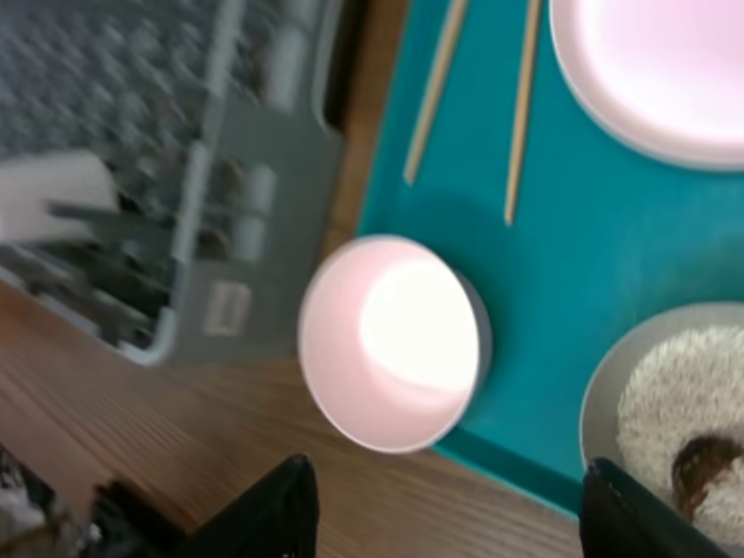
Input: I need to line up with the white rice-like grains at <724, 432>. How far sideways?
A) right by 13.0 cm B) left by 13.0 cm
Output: A
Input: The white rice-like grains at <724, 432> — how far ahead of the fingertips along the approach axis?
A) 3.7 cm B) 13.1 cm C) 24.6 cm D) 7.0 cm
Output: B
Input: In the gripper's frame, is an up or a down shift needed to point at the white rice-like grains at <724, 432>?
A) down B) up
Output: A
